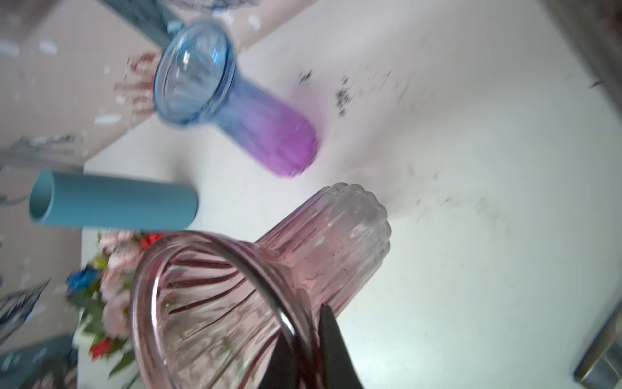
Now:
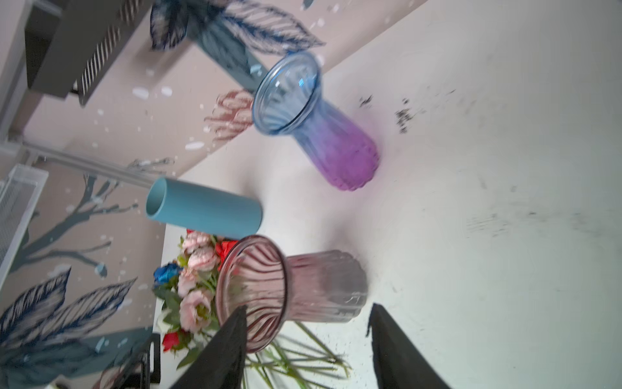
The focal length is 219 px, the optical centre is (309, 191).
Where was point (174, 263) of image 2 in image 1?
[90, 266]
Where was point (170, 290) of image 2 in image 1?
[91, 296]
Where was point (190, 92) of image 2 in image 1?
[86, 50]
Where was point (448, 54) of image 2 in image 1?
[387, 31]
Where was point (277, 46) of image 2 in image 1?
[200, 0]
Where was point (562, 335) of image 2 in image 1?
[463, 304]
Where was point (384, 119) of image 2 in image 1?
[324, 99]
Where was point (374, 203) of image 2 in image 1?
[313, 189]
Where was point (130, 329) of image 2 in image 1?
[49, 338]
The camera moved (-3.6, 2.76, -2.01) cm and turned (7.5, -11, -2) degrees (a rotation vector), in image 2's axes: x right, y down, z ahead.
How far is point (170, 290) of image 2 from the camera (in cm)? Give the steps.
Same point in image 1: (91, 296)
Lens distortion: small, but non-square pixels can throw off triangulation
Depth by eye ≈ 53.6 cm
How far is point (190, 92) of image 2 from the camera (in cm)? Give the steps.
Same point in image 1: (86, 50)
Lens distortion: small, but non-square pixels can throw off triangulation
Depth by eye ≈ 56.8 cm
